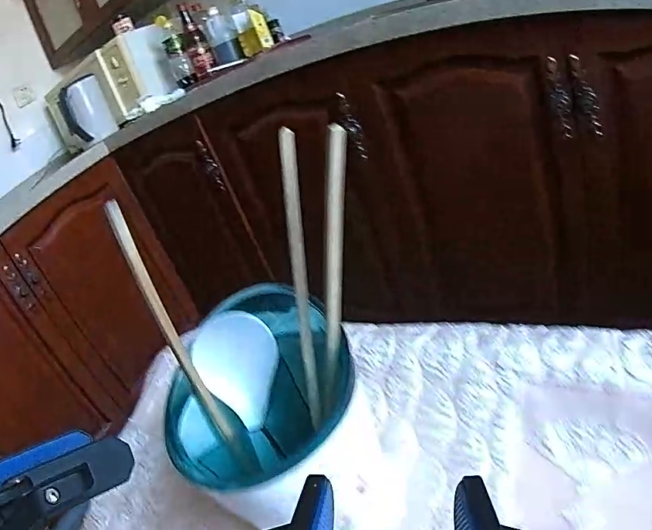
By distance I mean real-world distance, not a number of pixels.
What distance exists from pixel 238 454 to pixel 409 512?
119 millimetres

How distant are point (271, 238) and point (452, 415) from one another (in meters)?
0.961

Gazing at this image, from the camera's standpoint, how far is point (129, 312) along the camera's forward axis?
1.349 meters

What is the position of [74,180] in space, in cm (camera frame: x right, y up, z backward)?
(-71.3, 27.4, -121.5)

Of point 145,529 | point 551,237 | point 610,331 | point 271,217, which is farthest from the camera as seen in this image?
point 271,217

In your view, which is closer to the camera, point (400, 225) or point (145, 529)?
point (145, 529)

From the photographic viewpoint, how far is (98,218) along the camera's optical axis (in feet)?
4.186

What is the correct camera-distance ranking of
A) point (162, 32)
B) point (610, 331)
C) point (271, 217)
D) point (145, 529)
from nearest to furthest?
point (610, 331) < point (145, 529) < point (271, 217) < point (162, 32)

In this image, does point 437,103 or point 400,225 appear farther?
point 400,225

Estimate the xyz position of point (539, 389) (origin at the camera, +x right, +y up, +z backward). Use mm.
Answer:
(139, -78, -279)

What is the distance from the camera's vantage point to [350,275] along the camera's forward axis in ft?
3.834

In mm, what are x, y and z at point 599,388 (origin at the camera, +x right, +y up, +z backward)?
(172, -72, -257)

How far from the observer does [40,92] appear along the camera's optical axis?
1584 mm

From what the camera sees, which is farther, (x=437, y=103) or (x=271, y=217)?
(x=271, y=217)

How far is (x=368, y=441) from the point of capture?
256mm

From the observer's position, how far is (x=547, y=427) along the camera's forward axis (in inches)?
10.54

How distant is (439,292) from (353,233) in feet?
0.787

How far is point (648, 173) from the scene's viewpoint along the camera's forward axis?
2.237 feet

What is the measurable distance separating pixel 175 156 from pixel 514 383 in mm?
1116

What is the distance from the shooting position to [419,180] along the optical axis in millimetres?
936

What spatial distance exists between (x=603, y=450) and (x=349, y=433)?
16.2 centimetres

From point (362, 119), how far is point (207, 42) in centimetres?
71.7

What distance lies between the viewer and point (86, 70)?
137.2cm
